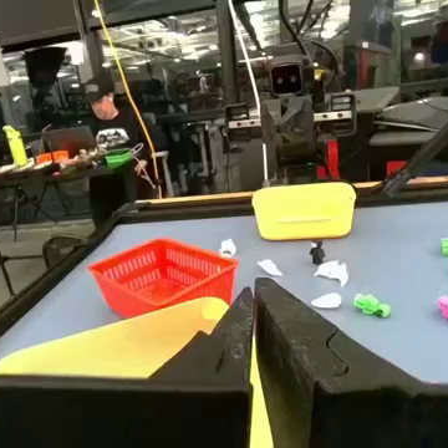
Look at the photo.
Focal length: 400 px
Still short of the red plastic basket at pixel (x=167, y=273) after the jaws advance 24 centimetres straight ahead?

Yes.

The gripper must shift which way to line up with the red plastic basket, left or right? Reply in plain English.

Relative to my fingers, the red plastic basket is on my left.

